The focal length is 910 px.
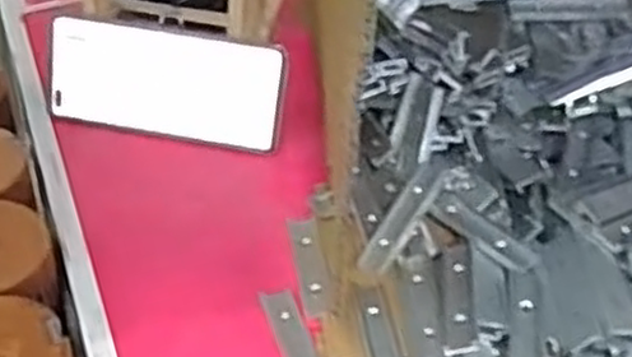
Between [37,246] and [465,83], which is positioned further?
[465,83]

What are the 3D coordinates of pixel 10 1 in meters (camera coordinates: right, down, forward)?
(-0.263, -0.153, 0.780)

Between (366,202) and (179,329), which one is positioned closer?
(179,329)

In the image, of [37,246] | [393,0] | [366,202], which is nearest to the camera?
[37,246]

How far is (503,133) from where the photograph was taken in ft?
1.997

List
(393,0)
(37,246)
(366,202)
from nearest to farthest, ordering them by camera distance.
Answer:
1. (37,246)
2. (366,202)
3. (393,0)

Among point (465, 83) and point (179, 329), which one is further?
point (465, 83)

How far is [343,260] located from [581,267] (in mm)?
133

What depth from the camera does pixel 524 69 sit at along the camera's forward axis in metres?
0.618

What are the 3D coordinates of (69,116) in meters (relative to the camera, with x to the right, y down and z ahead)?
(-0.172, -0.043, 0.632)

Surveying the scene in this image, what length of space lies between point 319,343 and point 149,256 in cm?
11.8

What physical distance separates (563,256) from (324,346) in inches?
5.68

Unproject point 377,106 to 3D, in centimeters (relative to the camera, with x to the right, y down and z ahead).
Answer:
(4.1, -4.8, 61.5)

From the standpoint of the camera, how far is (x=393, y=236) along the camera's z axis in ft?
1.784

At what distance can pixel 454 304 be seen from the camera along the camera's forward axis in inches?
19.88

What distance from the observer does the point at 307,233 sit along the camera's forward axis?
563mm

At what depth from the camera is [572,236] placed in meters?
0.527

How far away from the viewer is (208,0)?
666mm

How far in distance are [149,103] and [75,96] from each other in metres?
0.053

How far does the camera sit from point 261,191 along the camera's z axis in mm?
588

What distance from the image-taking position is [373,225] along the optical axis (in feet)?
1.827

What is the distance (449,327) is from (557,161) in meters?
0.181

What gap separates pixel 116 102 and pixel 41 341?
0.722 ft
